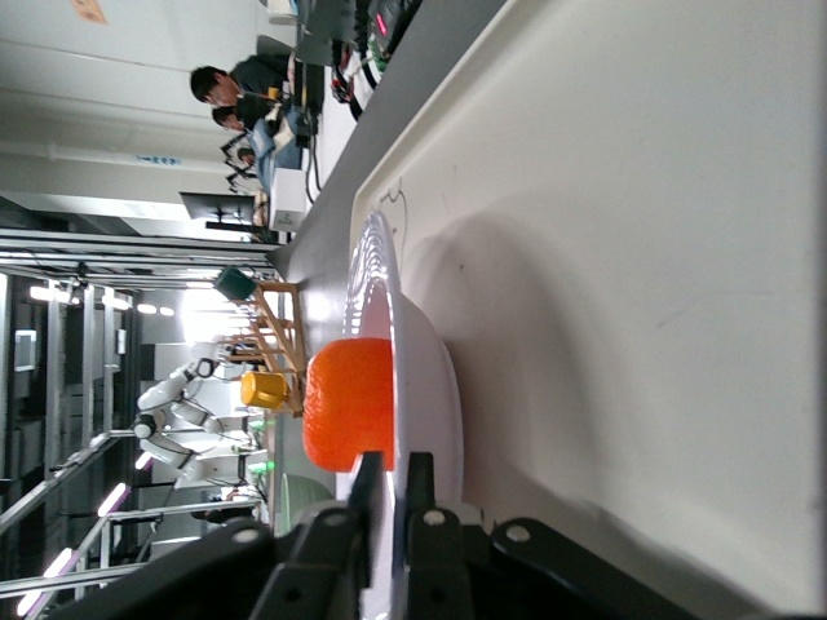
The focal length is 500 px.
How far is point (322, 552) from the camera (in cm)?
10.5
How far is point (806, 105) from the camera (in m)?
0.08
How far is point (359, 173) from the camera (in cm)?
49.6
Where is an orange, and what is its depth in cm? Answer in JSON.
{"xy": [349, 394], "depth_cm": 22.1}
